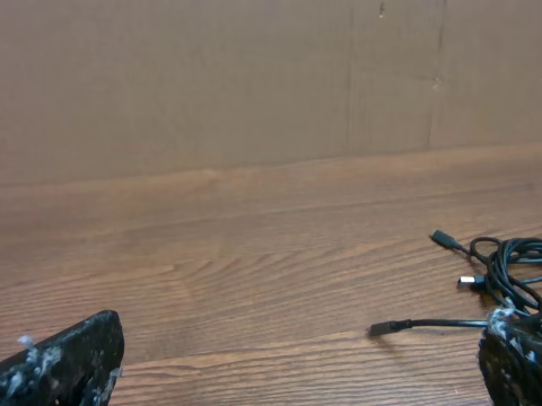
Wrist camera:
Q: I'd like the distance from the camera to the spot at pixel column 1, row 23. Measure in metres.
A: Looking through the camera, the spot at pixel column 1, row 23 is about 0.505 metres away.
Q: What's the length of the vector from the spot at pixel column 1, row 23 to the spot at pixel column 448, row 253 in metres?
A: The 3D distance between the spot at pixel column 1, row 23 and the spot at pixel column 448, row 253 comes to 0.620 metres.
Q: camera to the spot at pixel column 1, row 164 distance pls
Measure in metres.
A: The camera depth at the spot at pixel column 1, row 164 is 0.592 metres.
Q: Quick check: how far is the spot at pixel column 449, row 68 from the spot at pixel column 322, row 285 in metres?
A: The distance separating the spot at pixel column 449, row 68 and the spot at pixel column 322, row 285 is roughly 0.434 metres.
Q: is the spot at pixel column 182, row 64 behind the spot at pixel column 448, row 253 depth-wise
A: yep
Q: In this picture, how far from the camera is the spot at pixel column 322, row 285 in metres?
A: The estimated depth of the spot at pixel column 322, row 285 from the camera is 0.353 metres.
Q: depth of the spot at pixel column 449, row 68
Measure in metres.
A: The spot at pixel column 449, row 68 lies at roughly 0.562 metres from the camera.
Q: 0.9 metres — is the spot at pixel column 501, row 176 closer than that to the camera?
A: yep
